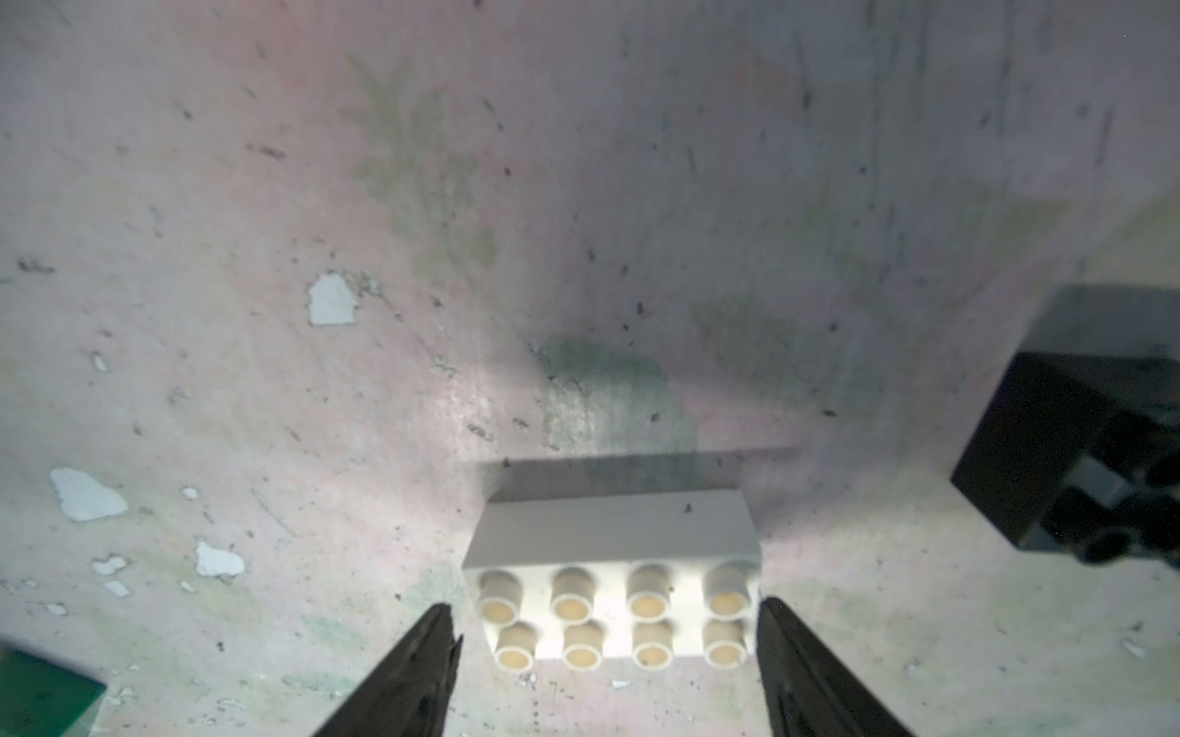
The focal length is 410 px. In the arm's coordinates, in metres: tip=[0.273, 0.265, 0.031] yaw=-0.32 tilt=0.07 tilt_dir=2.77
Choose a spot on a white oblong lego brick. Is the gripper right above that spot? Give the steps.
White oblong lego brick: at (613, 575)
Where the gripper would land: (598, 616)
Error right in the image ≈ 0.004 m
Error up in the image ≈ 0.014 m
Image right, in the arm's axes = (cos(yaw), sin(yaw)) = (cos(-0.32), sin(-0.32)) = (0.949, -0.315)
Image up, in the arm's axes = (-sin(yaw), cos(yaw)) = (0.315, 0.949)
Move = error right × image right + error up × image up = 0.004 × (0.949, -0.315) + 0.014 × (0.315, 0.949) = (0.008, 0.012) m
New position = tip + move = (0.273, 0.265) + (0.008, 0.012) = (0.281, 0.277) m
Length of the move = √(0.008² + 0.012²) = 0.014 m
Lined up (within 0.02 m)? 0.014 < 0.02, so yes
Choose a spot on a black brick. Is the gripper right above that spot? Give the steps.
Black brick: at (1073, 433)
Where the gripper would land: (598, 616)
Error right in the image ≈ 0.083 m
Error up in the image ≈ 0.048 m
Image right, in the arm's axes = (cos(yaw), sin(yaw)) = (cos(-0.32), sin(-0.32)) = (0.949, -0.315)
Image up, in the arm's axes = (-sin(yaw), cos(yaw)) = (0.315, 0.949)
Move = error right × image right + error up × image up = 0.083 × (0.949, -0.315) + 0.048 × (0.315, 0.949) = (0.094, 0.019) m
New position = tip + move = (0.273, 0.265) + (0.094, 0.019) = (0.367, 0.284) m
Length of the move = √(0.094² + 0.019²) = 0.096 m
Lined up (within 0.02 m)? 0.096 ≥ 0.02, so no
